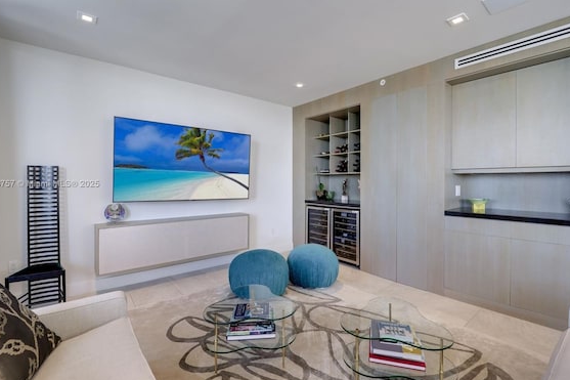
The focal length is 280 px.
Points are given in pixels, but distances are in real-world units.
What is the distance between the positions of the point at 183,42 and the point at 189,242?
2.28m

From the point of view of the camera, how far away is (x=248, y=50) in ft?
9.44

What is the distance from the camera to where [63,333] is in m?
1.58

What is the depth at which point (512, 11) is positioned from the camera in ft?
6.94

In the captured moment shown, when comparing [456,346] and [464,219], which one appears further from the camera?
[464,219]

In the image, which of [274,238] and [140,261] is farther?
[274,238]

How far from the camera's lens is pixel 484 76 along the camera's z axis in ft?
9.34

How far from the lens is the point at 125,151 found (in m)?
3.27

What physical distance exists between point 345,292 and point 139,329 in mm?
2043

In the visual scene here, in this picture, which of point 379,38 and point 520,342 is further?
point 379,38

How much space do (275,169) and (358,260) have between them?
6.66 ft

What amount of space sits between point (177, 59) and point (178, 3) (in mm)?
1058

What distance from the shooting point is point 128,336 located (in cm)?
150

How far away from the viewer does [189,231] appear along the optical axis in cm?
359

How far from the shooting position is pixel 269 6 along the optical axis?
7.03ft

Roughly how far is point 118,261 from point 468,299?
147 inches

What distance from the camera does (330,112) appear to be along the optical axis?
173 inches

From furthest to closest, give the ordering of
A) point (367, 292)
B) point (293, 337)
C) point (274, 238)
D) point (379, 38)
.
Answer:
point (274, 238), point (367, 292), point (379, 38), point (293, 337)

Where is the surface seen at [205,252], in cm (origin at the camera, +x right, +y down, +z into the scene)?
(-104, 82, 372)

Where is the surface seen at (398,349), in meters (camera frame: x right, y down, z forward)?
(0.66, 0.91, 1.59)

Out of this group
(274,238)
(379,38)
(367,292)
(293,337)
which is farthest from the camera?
(274,238)

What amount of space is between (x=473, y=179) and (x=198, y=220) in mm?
3461

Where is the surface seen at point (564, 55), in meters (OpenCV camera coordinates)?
(2.51, -1.20, 2.36)
